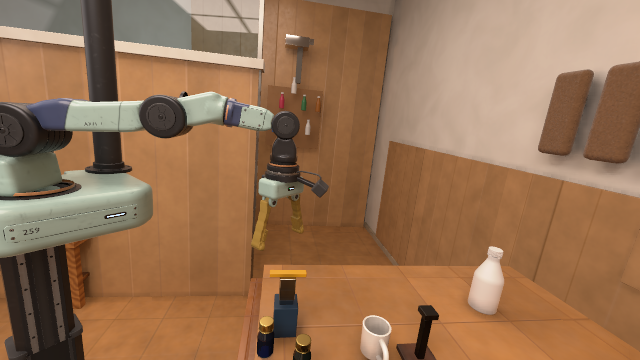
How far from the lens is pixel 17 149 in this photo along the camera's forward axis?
16.37 inches

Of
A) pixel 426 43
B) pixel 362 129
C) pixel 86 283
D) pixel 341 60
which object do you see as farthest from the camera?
pixel 362 129

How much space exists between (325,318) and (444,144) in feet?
6.12

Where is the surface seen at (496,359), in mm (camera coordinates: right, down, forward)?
(388, 395, 594)

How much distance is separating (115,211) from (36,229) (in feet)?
0.33

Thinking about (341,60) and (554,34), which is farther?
(341,60)

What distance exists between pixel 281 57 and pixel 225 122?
9.800 ft

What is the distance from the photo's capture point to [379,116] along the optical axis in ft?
11.67

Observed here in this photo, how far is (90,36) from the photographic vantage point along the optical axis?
22.07 inches

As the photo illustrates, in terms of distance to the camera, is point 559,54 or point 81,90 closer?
point 559,54

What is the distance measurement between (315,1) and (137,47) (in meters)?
2.24

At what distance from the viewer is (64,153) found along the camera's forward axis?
5.678ft

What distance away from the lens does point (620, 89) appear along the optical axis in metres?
0.98

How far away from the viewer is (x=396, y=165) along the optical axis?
2.92m

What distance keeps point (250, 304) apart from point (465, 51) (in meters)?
2.15

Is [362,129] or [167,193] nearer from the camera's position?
[167,193]

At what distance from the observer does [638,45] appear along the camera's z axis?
3.290 feet

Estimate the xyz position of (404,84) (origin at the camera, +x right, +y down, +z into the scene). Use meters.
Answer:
(0.904, -1.022, 2.889)

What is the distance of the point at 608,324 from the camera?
1026 mm

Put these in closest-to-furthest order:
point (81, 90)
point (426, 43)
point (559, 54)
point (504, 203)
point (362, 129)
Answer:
point (559, 54) < point (504, 203) < point (81, 90) < point (426, 43) < point (362, 129)

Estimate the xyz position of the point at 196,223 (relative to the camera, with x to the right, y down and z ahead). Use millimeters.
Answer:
(-896, 316, 1958)

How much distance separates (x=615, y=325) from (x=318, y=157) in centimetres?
283.4

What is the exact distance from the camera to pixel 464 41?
6.463 ft
